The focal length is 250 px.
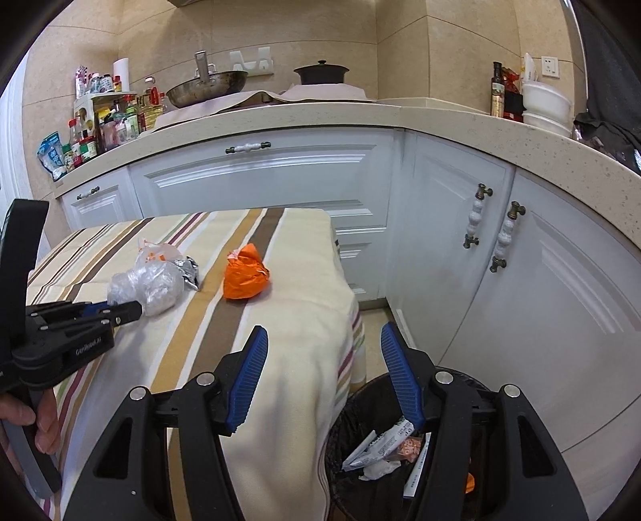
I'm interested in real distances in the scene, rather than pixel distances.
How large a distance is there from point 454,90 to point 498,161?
20.05 inches

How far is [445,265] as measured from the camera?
0.497 m

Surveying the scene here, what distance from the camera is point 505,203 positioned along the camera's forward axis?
11.34 inches

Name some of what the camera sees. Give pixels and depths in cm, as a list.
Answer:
- black-lined trash bin (361, 401): 31.2 cm
- silver wrapper (190, 271): 23.4 cm

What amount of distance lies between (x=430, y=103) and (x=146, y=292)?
811 millimetres

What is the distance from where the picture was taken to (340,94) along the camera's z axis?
609 millimetres

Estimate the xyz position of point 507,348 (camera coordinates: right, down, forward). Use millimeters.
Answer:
(301, 128, 305)

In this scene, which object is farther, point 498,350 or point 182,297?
point 498,350

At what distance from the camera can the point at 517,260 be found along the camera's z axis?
0.928 feet

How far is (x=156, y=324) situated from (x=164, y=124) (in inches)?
28.92

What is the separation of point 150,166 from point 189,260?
20.75 inches

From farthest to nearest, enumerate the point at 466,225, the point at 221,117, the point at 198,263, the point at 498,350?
the point at 221,117, the point at 466,225, the point at 498,350, the point at 198,263

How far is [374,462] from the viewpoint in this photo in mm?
279

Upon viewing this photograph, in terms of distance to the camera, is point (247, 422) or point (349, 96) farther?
point (349, 96)

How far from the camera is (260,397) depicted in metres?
0.142

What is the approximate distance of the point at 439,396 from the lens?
0.223 ft

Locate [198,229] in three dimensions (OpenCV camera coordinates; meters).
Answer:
(-0.195, -0.063, 0.347)

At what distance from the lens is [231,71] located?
57.7 centimetres
